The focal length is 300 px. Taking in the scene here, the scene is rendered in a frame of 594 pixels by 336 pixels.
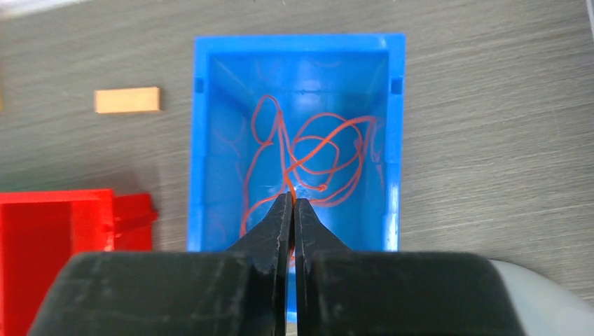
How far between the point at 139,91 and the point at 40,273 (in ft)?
0.710

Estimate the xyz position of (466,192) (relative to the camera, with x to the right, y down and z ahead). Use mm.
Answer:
(170, 24, 306)

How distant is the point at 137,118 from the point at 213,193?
175mm

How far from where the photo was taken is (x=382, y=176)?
0.733ft

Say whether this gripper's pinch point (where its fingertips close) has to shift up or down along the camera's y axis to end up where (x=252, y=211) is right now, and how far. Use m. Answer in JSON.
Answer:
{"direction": "down", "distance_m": 0.028}

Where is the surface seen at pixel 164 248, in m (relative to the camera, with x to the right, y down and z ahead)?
(-0.151, 0.090, 0.341)

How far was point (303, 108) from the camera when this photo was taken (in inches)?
12.61

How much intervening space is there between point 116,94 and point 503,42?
414 mm

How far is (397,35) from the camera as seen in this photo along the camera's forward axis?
0.206 meters

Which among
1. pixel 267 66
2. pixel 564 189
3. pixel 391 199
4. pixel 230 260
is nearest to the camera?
pixel 230 260

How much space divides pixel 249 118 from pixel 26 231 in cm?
24.9

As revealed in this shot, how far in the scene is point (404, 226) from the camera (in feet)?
1.025

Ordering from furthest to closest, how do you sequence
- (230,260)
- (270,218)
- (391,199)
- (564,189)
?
(564,189)
(391,199)
(270,218)
(230,260)

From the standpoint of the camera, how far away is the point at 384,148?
0.692 ft

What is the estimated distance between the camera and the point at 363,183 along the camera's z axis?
0.306 m

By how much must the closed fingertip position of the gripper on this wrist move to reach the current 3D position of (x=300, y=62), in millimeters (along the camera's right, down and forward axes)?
(4, -100, 87)

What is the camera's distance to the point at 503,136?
0.302 meters

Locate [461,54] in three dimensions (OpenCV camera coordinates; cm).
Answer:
(16.7, -11.7, 30.8)

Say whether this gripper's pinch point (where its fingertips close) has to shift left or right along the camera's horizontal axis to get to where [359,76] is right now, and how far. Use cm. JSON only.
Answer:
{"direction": "right", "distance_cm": 5.6}

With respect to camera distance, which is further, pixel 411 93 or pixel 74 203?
pixel 74 203

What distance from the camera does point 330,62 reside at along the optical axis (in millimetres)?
235

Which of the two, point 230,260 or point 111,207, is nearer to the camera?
point 230,260

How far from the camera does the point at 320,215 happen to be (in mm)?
319

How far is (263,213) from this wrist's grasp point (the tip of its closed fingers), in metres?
0.182

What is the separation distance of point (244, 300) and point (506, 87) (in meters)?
0.355

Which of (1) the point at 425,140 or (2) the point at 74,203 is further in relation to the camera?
(2) the point at 74,203

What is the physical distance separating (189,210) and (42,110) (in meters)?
0.285
